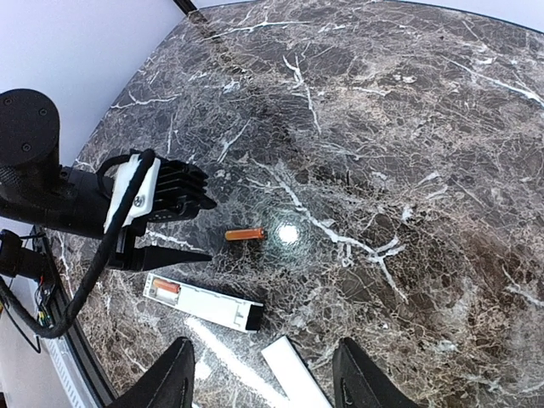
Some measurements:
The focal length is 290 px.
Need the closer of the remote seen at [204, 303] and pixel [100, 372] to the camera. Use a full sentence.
The remote seen at [204, 303] and pixel [100, 372] differ in depth, and the closer of them is the remote seen at [204, 303].
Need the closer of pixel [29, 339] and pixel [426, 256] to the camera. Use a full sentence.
Pixel [29, 339] and pixel [426, 256] differ in depth, and the closer of them is pixel [426, 256].
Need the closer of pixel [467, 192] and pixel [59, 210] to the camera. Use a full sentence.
Pixel [467, 192] and pixel [59, 210] differ in depth, and the closer of them is pixel [59, 210].
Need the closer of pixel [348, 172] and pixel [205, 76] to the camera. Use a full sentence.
Pixel [348, 172] and pixel [205, 76] differ in depth, and the closer of them is pixel [348, 172].
